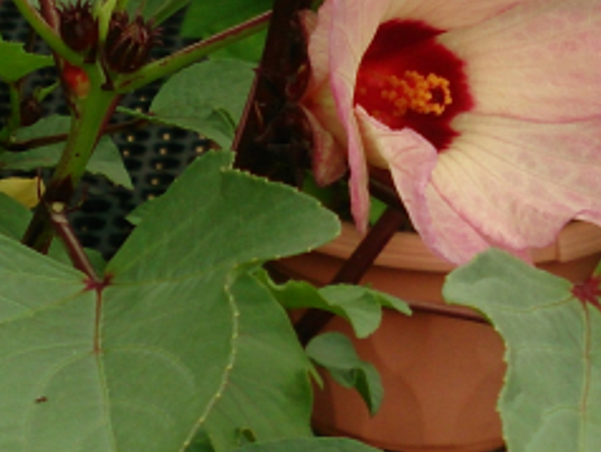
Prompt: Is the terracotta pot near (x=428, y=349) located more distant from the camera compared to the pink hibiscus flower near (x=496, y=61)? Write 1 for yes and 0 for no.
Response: 1

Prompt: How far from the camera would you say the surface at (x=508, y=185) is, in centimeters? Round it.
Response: Roughly 48 centimeters.

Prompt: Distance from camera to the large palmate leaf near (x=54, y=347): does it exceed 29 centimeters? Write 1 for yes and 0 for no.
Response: 1

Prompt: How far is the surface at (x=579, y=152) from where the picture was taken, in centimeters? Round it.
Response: 49 centimeters, roughly.

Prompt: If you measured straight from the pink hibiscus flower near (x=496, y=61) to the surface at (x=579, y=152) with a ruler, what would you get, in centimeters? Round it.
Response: ~3 centimeters

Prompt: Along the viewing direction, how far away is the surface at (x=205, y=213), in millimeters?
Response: The camera is 457 millimeters from the surface at (x=205, y=213).

